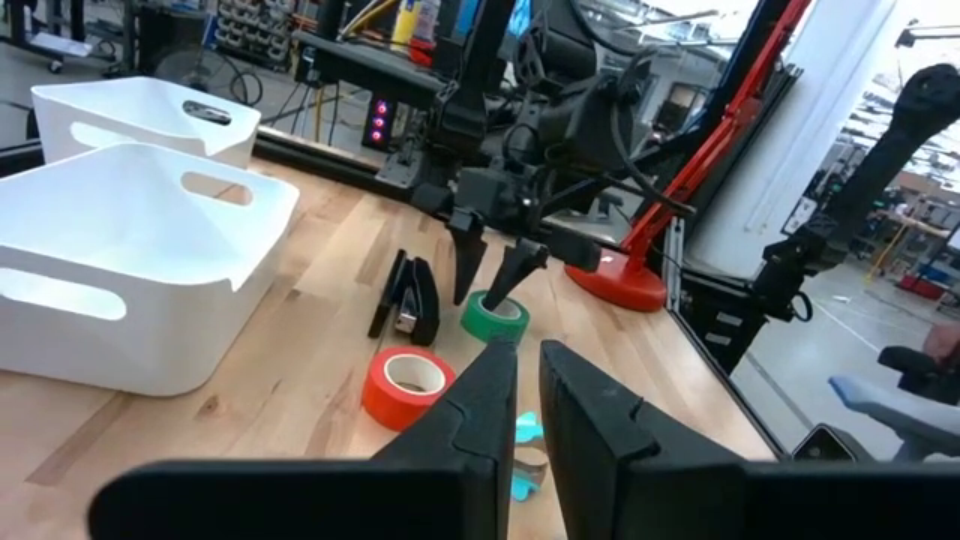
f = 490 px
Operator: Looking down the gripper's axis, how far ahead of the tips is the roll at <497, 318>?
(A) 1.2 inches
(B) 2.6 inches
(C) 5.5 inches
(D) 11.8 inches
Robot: D
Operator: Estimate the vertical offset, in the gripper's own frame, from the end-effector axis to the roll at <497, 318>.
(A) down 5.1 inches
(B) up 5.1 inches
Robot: A
